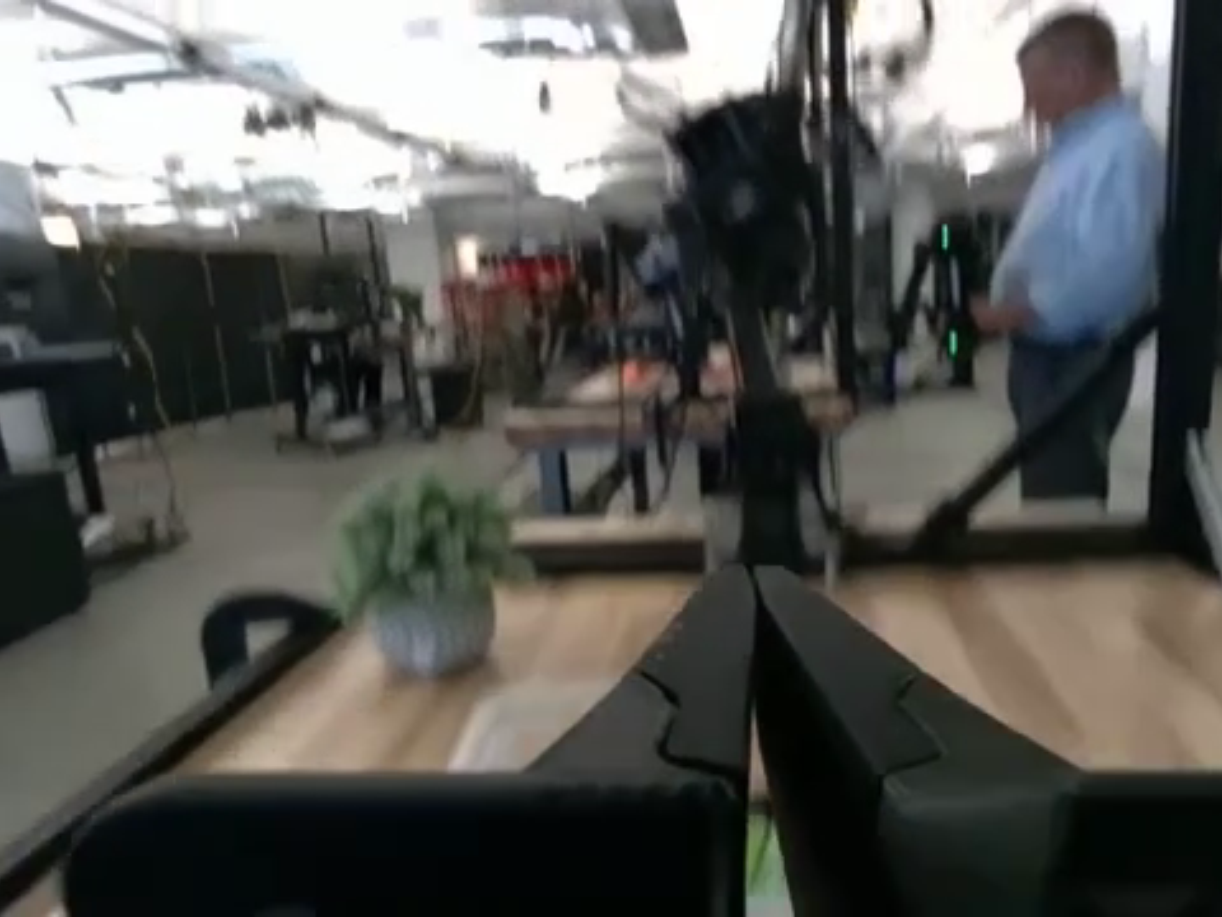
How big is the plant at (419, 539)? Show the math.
True size ≈ 12.4 cm
Edges: (336, 555), (511, 522)
Size in the image = √((511 - 336)² + (555 - 522)²) = 178 px
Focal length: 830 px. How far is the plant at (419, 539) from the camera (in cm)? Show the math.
Depth = focal length × true size / size in the image = 830 × 12.4 / 178 = 57.8 cm
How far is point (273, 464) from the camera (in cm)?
540.9
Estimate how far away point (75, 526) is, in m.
3.288
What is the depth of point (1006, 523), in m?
0.811
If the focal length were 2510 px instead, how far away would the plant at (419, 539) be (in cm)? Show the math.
Depth = focal length × true size / size in the image = 2510 × 12.4 / 178 = 174.9 cm
